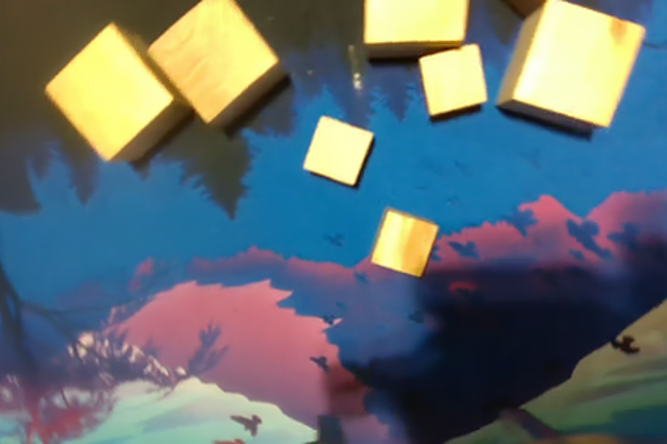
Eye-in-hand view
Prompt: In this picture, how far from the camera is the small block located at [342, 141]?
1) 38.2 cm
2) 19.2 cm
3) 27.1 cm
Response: 1)

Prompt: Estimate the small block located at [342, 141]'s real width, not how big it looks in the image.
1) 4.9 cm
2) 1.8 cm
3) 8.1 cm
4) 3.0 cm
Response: 4)

